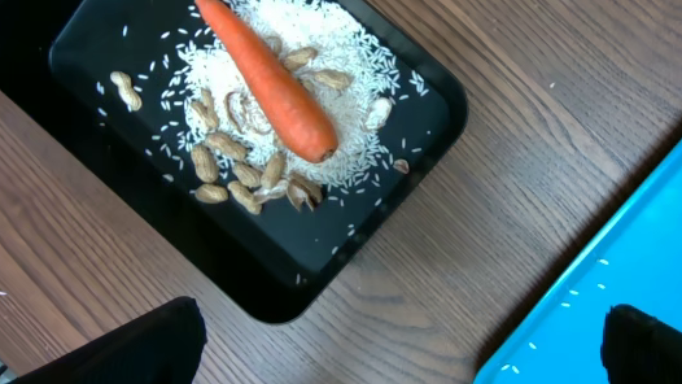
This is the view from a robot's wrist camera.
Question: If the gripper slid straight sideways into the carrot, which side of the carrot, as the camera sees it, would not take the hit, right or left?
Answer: left

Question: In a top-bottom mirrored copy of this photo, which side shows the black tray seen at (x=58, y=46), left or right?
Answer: left

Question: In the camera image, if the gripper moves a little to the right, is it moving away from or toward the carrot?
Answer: away from

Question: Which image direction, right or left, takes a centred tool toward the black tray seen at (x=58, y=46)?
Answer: left

